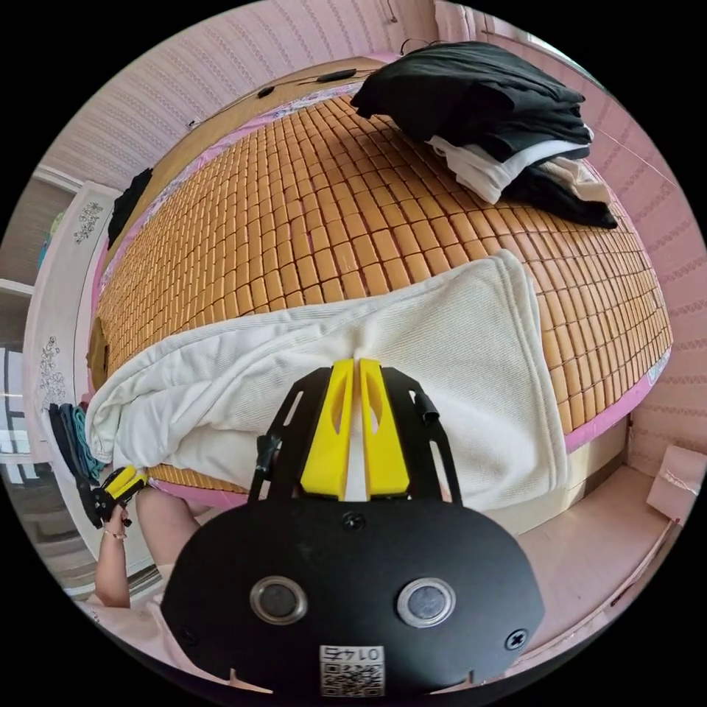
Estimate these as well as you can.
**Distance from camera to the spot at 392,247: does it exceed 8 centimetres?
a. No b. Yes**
b

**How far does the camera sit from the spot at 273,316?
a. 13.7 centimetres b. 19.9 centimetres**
b

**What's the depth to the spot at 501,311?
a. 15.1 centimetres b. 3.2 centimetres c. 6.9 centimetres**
a

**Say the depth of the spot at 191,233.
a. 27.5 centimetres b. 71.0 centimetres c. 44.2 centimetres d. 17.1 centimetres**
a

